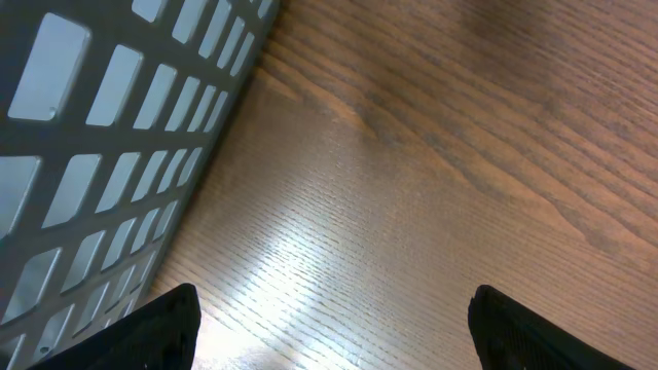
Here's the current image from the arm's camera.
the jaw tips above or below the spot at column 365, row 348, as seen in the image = Above.
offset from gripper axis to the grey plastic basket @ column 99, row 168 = 7.9cm left and 2.7cm up.
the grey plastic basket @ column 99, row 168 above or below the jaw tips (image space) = Above.
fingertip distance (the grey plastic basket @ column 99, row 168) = 9.0cm.
